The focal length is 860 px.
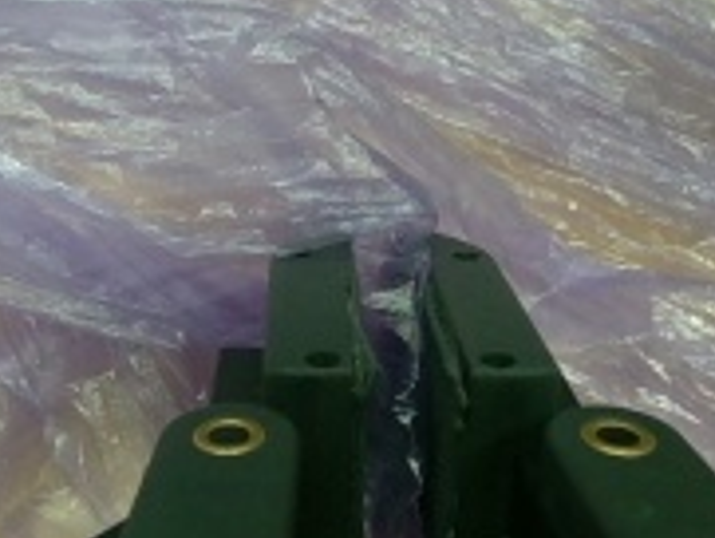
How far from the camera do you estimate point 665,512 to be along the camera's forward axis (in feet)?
0.209

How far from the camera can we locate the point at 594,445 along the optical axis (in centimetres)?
7.1

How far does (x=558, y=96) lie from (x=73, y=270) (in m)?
0.073

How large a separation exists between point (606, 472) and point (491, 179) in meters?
0.058

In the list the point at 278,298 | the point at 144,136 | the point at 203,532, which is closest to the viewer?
the point at 203,532

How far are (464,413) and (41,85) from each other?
7.5 centimetres

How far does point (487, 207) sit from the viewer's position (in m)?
0.116

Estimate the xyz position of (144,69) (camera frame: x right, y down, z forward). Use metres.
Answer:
(-0.030, -0.028, 0.119)

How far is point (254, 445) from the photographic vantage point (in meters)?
0.072

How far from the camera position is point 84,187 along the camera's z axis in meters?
0.106

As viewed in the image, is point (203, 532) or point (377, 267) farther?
point (377, 267)

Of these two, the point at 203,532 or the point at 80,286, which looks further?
the point at 80,286

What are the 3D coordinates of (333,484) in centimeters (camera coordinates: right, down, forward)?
(-0.2, 2.0, 8.1)

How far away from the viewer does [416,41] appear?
0.133m

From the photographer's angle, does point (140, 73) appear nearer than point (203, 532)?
No

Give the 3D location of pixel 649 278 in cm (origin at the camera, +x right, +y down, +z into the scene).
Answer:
(3.6, 0.1, 10.9)

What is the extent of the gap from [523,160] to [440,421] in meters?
0.049

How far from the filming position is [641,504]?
65mm

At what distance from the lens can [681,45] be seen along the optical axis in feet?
0.443

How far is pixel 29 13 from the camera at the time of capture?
12.4cm

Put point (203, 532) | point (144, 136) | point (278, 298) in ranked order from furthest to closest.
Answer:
point (144, 136), point (278, 298), point (203, 532)

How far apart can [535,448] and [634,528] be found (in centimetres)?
1.6

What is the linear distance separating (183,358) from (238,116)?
0.115ft
